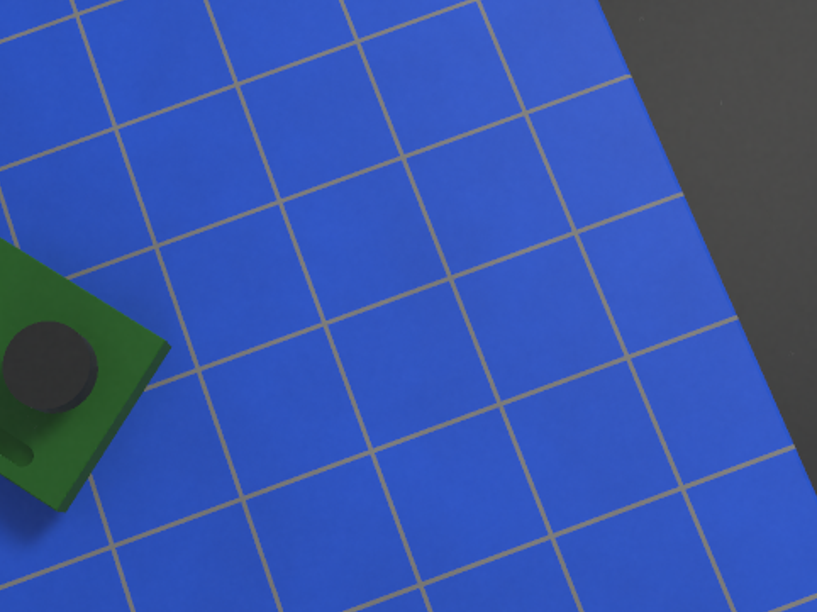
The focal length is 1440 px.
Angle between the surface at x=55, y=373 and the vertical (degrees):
90
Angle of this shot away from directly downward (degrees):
10
